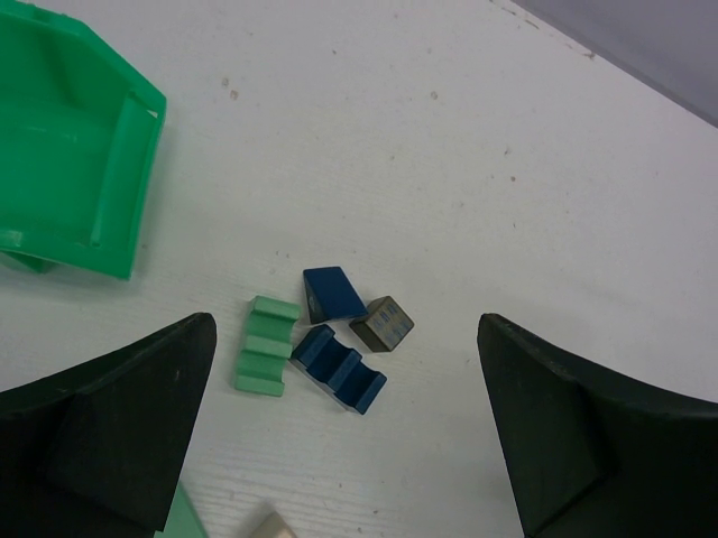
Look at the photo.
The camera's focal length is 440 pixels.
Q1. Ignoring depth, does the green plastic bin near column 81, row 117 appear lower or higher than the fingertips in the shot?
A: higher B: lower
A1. A

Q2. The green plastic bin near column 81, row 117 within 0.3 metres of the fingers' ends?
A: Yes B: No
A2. A

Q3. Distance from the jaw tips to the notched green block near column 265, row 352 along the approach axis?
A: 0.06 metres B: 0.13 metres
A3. A

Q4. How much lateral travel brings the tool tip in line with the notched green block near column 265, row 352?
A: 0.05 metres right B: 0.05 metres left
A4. B

